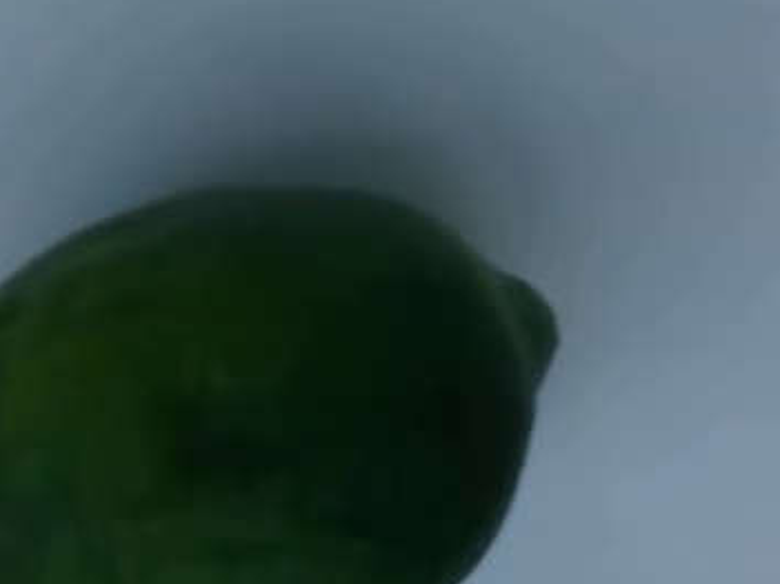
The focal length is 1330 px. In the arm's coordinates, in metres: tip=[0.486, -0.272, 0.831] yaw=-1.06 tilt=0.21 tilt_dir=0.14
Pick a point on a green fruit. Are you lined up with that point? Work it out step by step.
Green fruit: pixel (218, 429)
Going straight down, the gripper lands at: (323, 373)
Error right in the image ≈ -0.012 m
Error up in the image ≈ -0.006 m
Image right, in the arm's axes = (cos(yaw), sin(yaw)) = (cos(-1.06), sin(-1.06)) = (0.489, -0.872)
Image up, in the arm's axes = (-sin(yaw), cos(yaw)) = (0.872, 0.489)
Move = error right × image right + error up × image up = -0.012 × (0.489, -0.872) + (-0.006) × (0.872, 0.489) = (-0.011, 0.008) m
Goal = tip + move = (0.486, -0.272) + (-0.011, 0.008) = (0.475, -0.264) m
Distance to move = √((-0.011)² + 0.008²) = 0.014 m
Lined up (within 0.02 m)? 0.014 < 0.02, so yes
